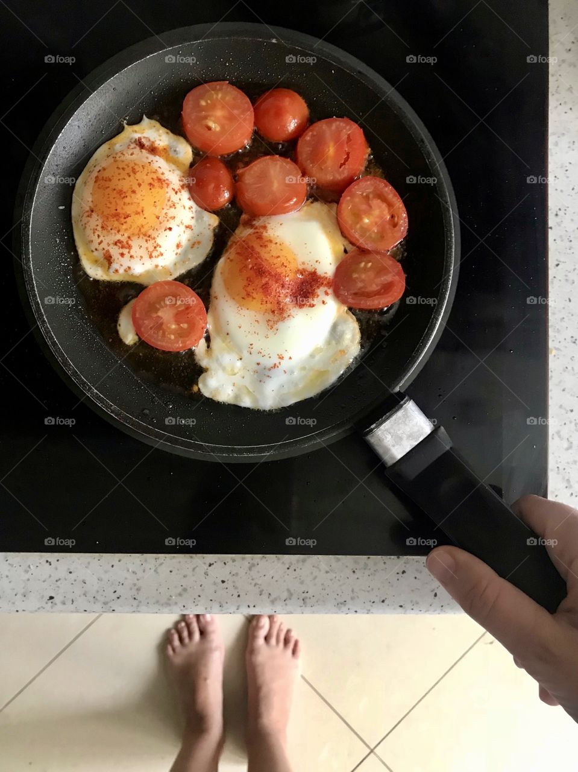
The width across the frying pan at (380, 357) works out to 23.6 centimeters.
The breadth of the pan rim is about 23.8 centimeters.
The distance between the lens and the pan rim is 42.5 centimeters.
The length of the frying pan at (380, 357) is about 39.2 centimeters.
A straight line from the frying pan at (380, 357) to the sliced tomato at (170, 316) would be 12.1 centimeters long.
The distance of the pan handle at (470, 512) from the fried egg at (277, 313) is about 15.0 centimeters.
